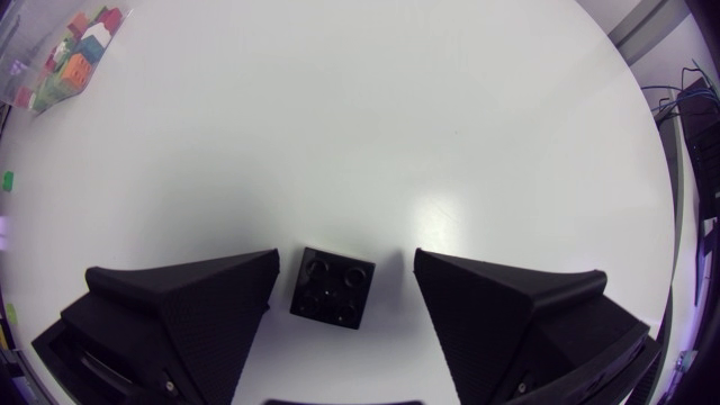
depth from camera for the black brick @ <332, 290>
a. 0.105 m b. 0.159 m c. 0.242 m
a
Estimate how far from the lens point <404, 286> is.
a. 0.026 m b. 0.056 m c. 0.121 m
c
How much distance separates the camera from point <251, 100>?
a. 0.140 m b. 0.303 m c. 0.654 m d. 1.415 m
a
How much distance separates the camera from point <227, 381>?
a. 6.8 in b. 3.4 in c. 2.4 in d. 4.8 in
c
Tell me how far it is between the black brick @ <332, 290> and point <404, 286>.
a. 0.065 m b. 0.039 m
b
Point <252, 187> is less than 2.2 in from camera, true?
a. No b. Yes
a
